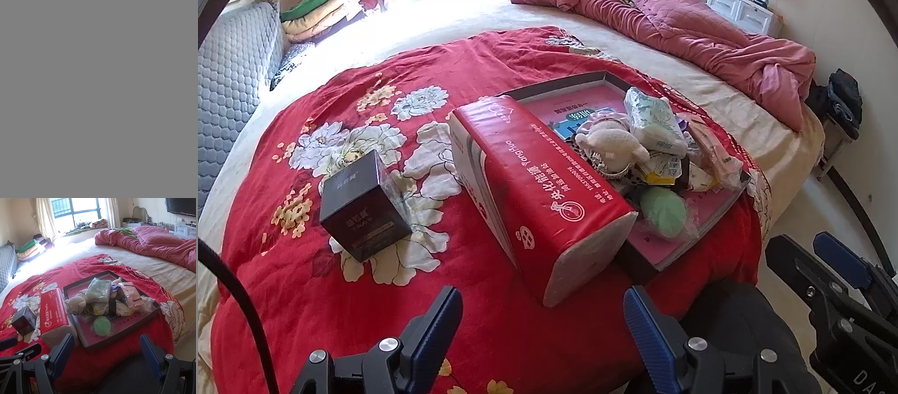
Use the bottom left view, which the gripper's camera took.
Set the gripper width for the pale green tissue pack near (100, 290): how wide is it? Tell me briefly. Around 5.6 centimetres, I'd say.
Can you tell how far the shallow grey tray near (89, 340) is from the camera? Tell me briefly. Approximately 25.5 centimetres.
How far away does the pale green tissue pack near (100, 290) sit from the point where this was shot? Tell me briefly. I'd estimate 25.9 centimetres.
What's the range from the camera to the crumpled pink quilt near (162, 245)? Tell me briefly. I'd say 61.5 centimetres.
